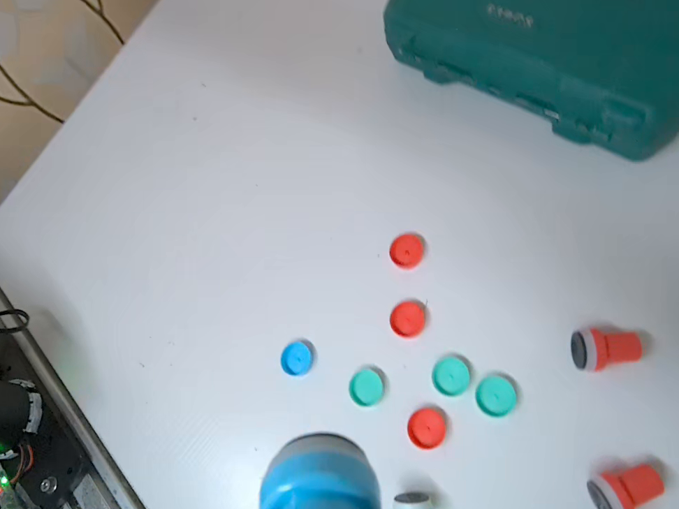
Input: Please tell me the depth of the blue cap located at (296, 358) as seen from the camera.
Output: About 0.381 meters
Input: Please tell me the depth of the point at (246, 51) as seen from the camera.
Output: About 0.530 meters
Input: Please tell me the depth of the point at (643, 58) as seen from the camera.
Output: About 0.323 meters
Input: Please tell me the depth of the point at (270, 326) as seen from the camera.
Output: About 0.400 meters
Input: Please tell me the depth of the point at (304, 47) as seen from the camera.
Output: About 0.503 meters
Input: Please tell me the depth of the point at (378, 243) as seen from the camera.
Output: About 0.396 meters
